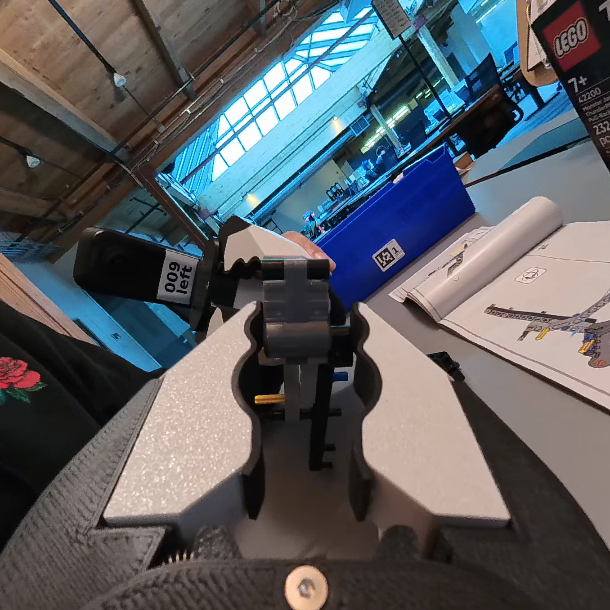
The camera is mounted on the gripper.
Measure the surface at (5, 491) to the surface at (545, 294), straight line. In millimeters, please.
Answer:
397 millimeters or so.
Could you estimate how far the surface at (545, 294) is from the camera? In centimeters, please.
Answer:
It's about 23.8 centimeters away.
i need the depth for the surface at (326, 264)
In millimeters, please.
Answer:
Approximately 125 millimeters.
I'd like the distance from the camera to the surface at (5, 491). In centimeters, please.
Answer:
Its depth is about 24.8 centimeters.
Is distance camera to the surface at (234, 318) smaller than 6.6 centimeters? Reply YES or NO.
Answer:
NO
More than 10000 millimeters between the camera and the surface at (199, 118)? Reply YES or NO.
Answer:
NO
